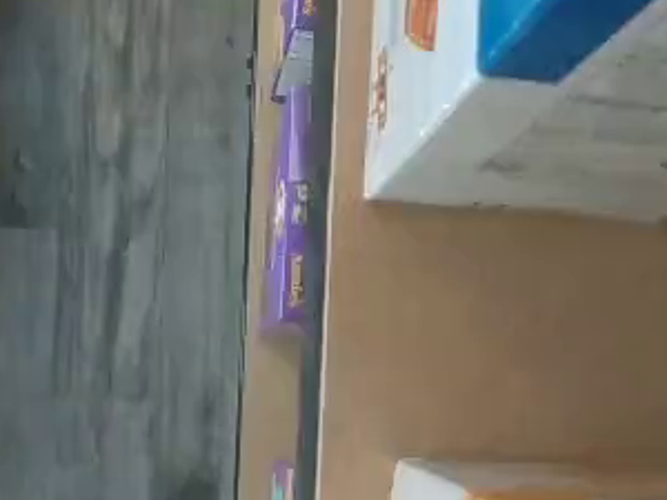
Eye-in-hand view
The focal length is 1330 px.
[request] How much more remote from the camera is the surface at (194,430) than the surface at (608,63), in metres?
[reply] The surface at (194,430) is farther by 0.849 m.
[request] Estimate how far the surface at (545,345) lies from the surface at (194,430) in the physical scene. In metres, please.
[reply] Straight line: 0.731 m.
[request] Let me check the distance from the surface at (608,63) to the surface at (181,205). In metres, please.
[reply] Just about 0.880 m.
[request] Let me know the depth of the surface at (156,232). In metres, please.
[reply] That's 1.034 m.
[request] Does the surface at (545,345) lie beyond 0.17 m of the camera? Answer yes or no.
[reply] yes
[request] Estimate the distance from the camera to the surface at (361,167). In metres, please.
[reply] 0.317 m from the camera.
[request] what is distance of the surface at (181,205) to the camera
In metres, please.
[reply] 1.038 m from the camera.
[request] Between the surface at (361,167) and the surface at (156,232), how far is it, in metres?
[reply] Roughly 0.731 m.
